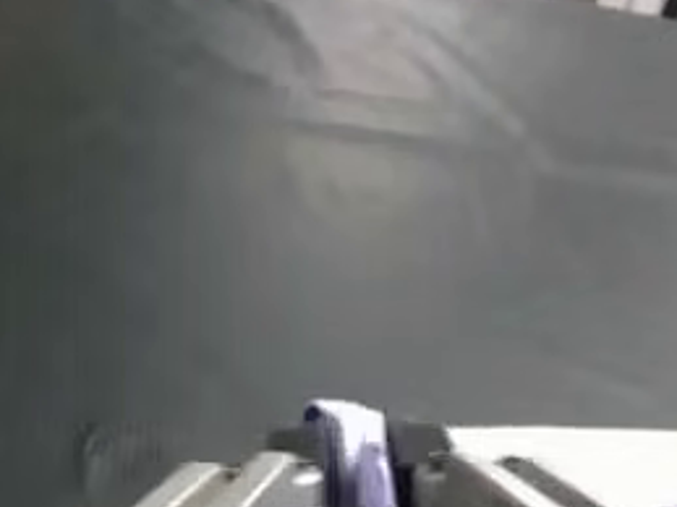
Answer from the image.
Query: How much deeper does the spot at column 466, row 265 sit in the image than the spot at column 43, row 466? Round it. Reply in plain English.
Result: Around 10 centimetres deeper.
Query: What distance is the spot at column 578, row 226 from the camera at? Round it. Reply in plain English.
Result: It's about 36 centimetres away.
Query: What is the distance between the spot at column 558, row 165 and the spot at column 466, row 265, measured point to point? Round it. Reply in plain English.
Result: Somewhere around 10 centimetres.
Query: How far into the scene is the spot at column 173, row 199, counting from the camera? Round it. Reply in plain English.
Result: 32 centimetres, roughly.
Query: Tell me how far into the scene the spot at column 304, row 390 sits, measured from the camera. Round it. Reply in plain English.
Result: Somewhere near 26 centimetres.
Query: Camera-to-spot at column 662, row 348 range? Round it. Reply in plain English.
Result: I'd estimate 31 centimetres.
